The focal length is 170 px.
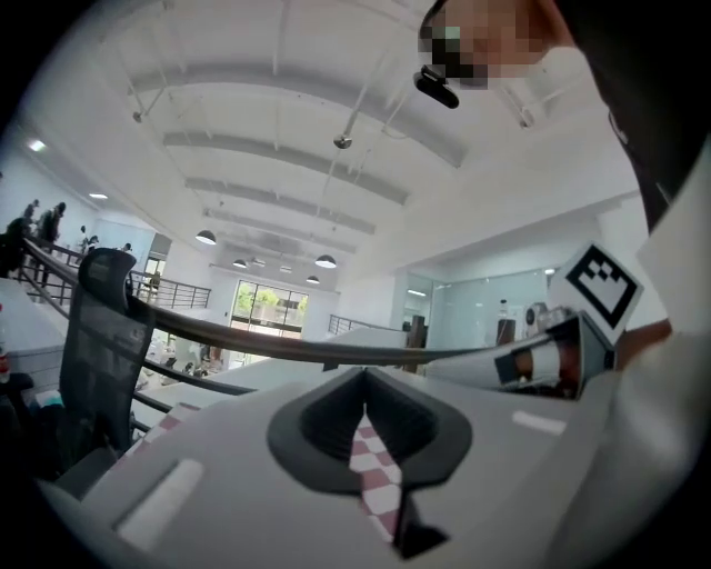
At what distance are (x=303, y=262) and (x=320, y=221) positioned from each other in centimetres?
195.6

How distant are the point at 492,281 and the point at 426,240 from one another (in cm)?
191.8

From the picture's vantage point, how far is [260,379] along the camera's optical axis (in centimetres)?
161.1

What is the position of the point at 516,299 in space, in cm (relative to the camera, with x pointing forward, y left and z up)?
(257.9, -307.2, -28.7)

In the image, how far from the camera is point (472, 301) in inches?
137.25

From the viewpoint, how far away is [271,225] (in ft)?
15.313

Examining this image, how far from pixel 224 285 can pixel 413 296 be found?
6.338 metres

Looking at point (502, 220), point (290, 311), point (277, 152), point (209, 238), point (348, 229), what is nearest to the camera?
point (502, 220)

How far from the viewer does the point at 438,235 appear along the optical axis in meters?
2.508

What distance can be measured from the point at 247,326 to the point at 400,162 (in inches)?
251.43

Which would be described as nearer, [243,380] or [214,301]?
[243,380]

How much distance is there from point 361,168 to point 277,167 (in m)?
1.734

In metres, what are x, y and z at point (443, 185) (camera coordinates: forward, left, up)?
(2.488, -1.467, 1.745)

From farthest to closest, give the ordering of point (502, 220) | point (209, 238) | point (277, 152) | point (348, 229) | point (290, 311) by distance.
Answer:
1. point (290, 311)
2. point (348, 229)
3. point (209, 238)
4. point (277, 152)
5. point (502, 220)

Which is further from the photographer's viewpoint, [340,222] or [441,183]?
[340,222]

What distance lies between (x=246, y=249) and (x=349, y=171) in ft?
15.597

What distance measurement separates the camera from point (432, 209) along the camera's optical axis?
269.8 centimetres

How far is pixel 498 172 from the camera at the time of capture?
1.539 metres

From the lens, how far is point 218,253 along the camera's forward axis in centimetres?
499.4

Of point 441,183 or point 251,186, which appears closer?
point 441,183

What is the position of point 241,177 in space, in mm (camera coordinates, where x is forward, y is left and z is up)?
(2977, 2703, 2473)

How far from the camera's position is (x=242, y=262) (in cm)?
517.5

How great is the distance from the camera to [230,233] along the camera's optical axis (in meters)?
4.912
